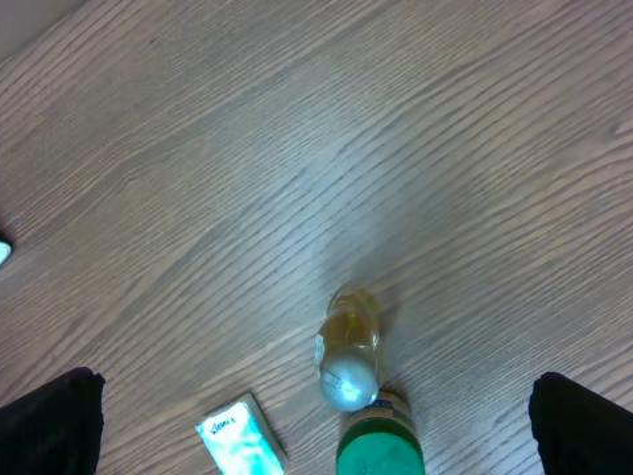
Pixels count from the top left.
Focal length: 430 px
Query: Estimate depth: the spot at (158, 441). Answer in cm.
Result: 41.6cm
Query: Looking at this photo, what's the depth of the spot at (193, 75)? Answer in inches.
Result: 15.9in
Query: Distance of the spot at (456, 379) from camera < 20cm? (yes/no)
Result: no
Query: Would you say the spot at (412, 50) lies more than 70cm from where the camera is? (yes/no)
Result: no
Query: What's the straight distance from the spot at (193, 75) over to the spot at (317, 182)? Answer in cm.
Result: 15.5cm
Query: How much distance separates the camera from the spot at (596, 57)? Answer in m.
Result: 0.362m
